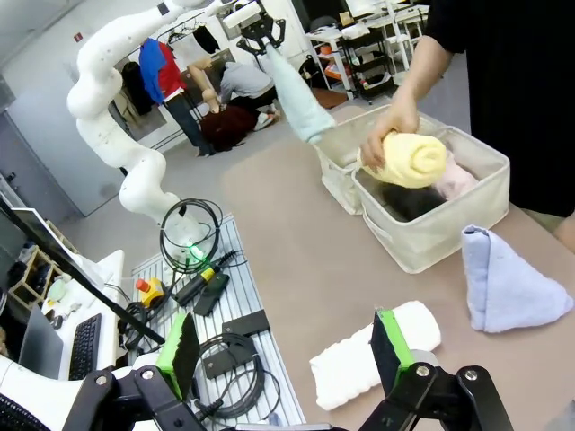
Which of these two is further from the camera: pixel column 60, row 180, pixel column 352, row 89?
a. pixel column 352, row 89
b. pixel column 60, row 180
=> b
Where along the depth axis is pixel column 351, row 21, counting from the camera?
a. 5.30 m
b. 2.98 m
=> b
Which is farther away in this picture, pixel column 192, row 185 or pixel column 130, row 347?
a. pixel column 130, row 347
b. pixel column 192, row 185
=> b
